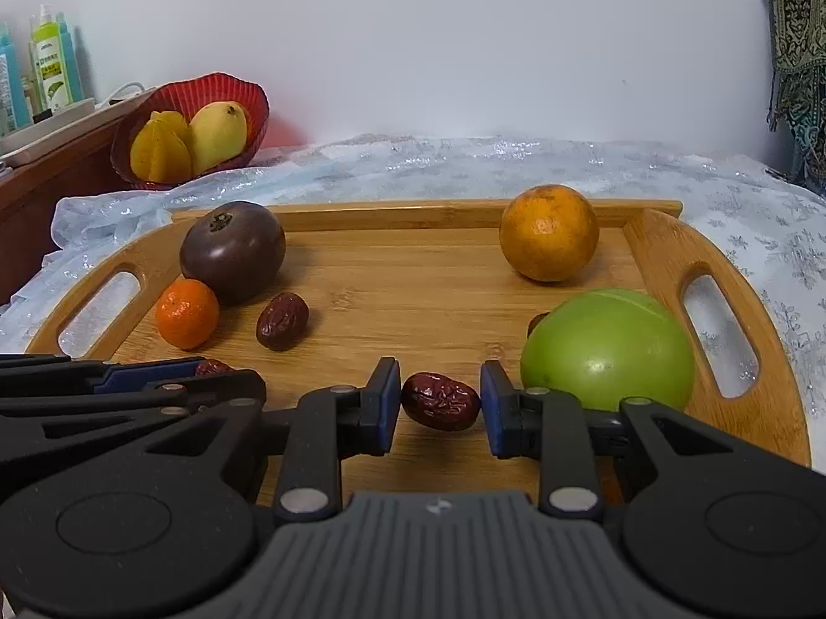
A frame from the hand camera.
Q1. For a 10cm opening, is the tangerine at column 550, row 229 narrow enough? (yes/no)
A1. yes

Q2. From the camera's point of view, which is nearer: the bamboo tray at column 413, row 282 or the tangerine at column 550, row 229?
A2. tangerine

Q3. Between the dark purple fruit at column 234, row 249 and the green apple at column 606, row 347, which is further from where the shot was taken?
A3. dark purple fruit

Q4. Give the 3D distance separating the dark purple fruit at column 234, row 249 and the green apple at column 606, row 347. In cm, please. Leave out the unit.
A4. 19.2

